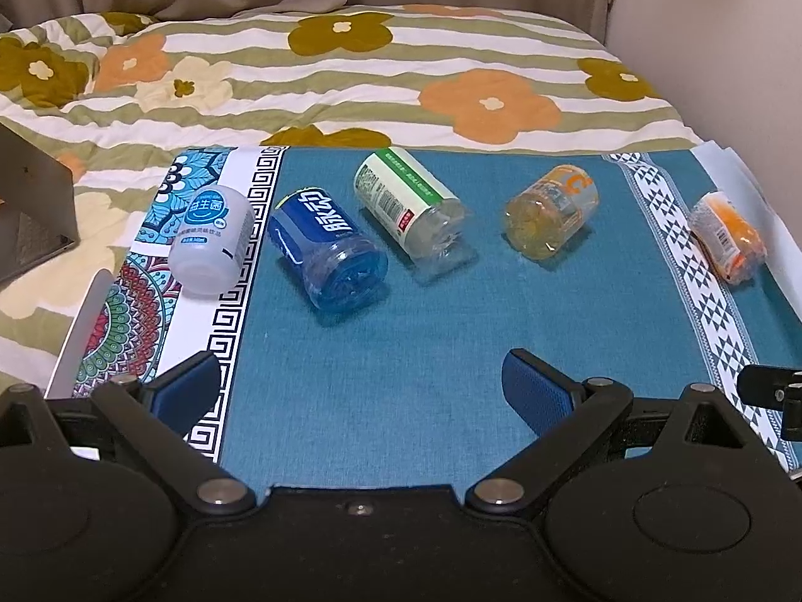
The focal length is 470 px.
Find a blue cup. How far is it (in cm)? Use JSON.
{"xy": [325, 246], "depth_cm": 33.4}
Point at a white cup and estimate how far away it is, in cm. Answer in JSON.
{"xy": [211, 241], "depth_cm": 34.4}
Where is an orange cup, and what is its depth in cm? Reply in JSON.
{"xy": [726, 237], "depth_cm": 35.2}
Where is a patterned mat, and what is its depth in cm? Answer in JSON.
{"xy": [137, 316], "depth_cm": 36.4}
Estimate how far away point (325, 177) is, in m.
0.48
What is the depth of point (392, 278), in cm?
38.9
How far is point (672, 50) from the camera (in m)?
1.01
